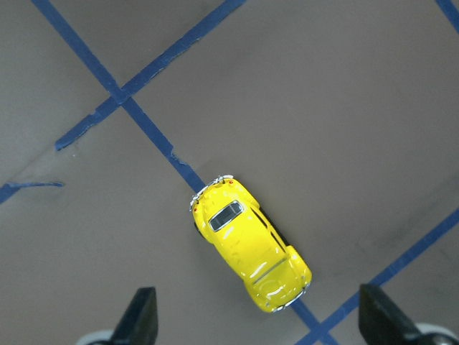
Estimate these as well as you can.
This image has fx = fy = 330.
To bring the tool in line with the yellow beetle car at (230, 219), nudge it left.
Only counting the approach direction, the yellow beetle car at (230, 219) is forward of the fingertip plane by 7.5 centimetres.
